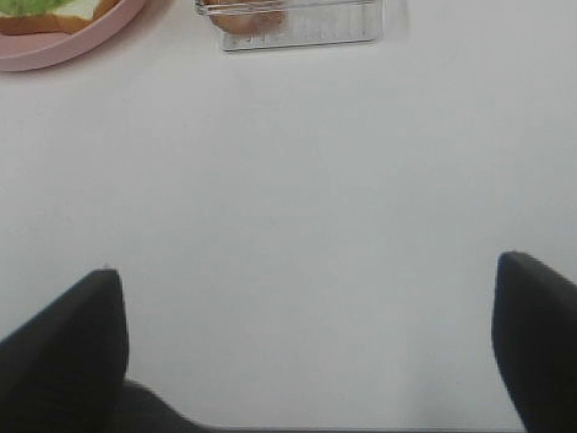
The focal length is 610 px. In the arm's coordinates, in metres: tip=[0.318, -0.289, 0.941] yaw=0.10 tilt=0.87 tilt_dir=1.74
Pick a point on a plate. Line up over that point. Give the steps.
Plate: at (34, 50)
Where the gripper would land: (324, 412)
Error right in the picture ≈ -0.202 m
Error up in the picture ≈ 0.245 m
Picture right, in the arm's axes = (cos(yaw), sin(yaw)) = (cos(0.10), sin(0.10)) = (0.995, 0.100)
Picture up, in the arm's axes = (-sin(yaw), cos(yaw)) = (-0.100, 0.995)
Move = error right · picture right + error up · picture up = -0.202 · (0.995, 0.100) + 0.245 · (-0.100, 0.995) = (-0.225, 0.224) m
New position = tip + move = (0.318, -0.289) + (-0.225, 0.224) = (0.093, -0.065) m
Distance to move = √((-0.225)² + 0.224²) = 0.317 m
Lined up before moving (within 0.02 m)? 0.317 ≥ 0.02, so no
